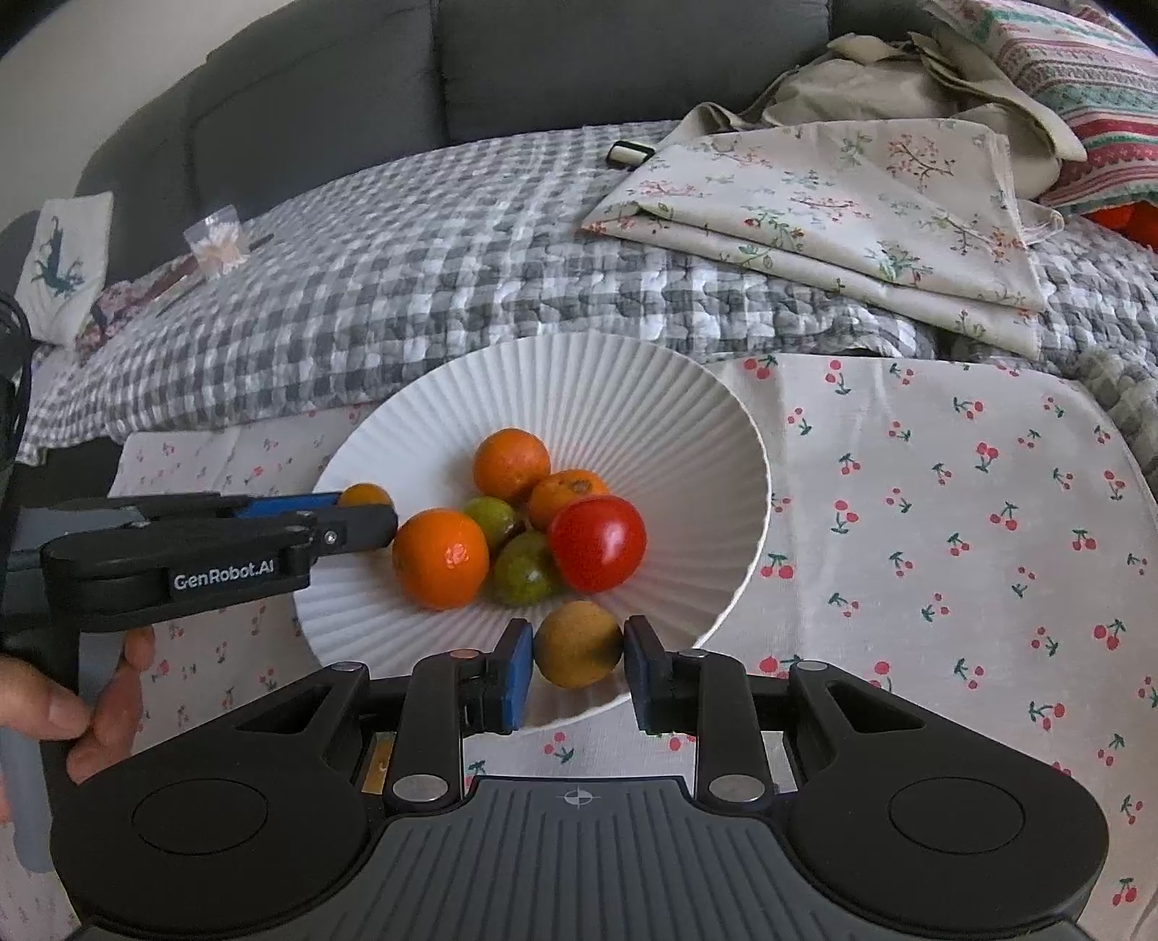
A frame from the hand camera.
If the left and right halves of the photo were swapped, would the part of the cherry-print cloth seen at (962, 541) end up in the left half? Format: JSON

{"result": "yes"}

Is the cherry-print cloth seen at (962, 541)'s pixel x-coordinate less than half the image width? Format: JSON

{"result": "no"}

